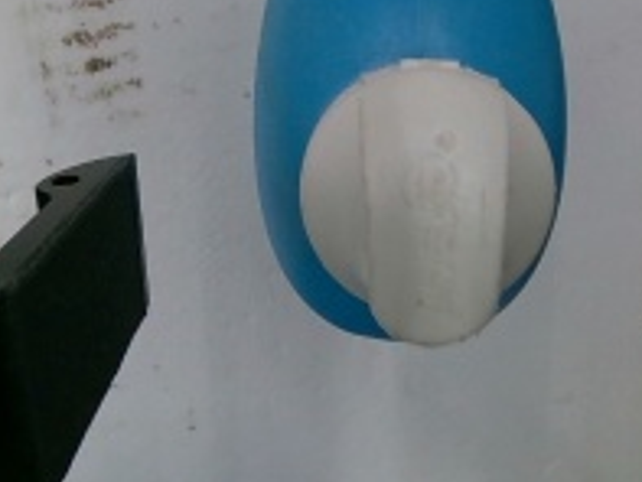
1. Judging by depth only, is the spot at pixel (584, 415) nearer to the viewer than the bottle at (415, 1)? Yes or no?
no
